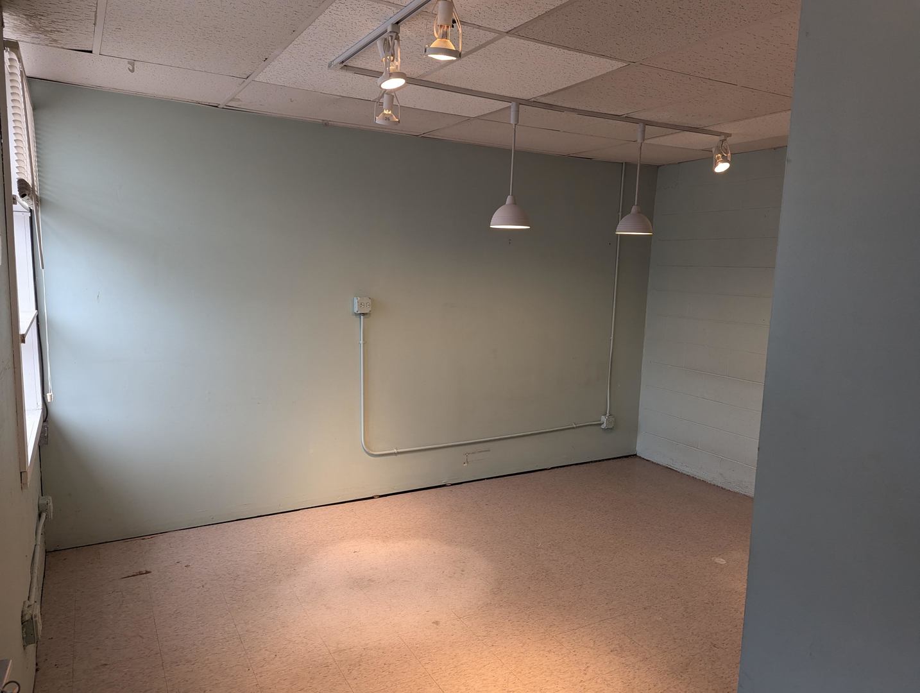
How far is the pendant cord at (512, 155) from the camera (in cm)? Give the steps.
Edges: (514, 123), (510, 196)
Actual size ≈ 36.6 cm
Size in the image = √((514 − 510)² + (196 − 123)²) = 73 px
Focal length ≈ 640 px
Depth = focal length × actual size ÷ size in the image = 640 × 36.6 ÷ 73 = 320.9 cm
